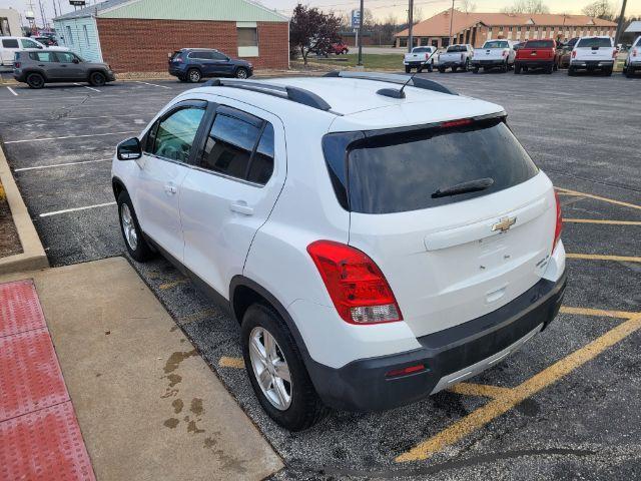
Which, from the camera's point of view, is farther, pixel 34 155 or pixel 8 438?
pixel 34 155

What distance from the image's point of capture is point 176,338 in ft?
12.3

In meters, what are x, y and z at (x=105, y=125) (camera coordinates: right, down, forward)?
(-5.86, -3.13, 13.52)

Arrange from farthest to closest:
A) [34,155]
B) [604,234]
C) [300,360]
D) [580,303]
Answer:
[34,155] > [604,234] > [580,303] > [300,360]

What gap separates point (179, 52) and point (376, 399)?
2731cm

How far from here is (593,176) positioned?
7.85 meters

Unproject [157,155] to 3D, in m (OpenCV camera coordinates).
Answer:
(-1.33, -0.69, 4.04)

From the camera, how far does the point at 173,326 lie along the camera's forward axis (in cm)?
392

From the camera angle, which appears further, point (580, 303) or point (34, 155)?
point (34, 155)

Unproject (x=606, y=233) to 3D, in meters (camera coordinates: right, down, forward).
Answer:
(3.21, -0.07, 5.55)

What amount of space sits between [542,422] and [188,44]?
35.7m

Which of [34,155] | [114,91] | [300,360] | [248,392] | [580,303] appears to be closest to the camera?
[300,360]

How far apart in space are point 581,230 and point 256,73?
31541 mm

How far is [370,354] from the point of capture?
220 cm

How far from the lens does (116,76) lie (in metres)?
30.3

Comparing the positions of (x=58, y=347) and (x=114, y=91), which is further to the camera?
(x=114, y=91)

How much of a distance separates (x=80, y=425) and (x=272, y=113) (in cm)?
212

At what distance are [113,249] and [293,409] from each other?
11.9 ft

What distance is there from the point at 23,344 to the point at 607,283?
4863 mm

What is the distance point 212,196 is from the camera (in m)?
3.09

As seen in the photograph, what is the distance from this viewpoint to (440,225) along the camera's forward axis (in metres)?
2.24

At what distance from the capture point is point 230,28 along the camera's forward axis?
34.9 meters

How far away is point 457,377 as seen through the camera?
7.98 ft
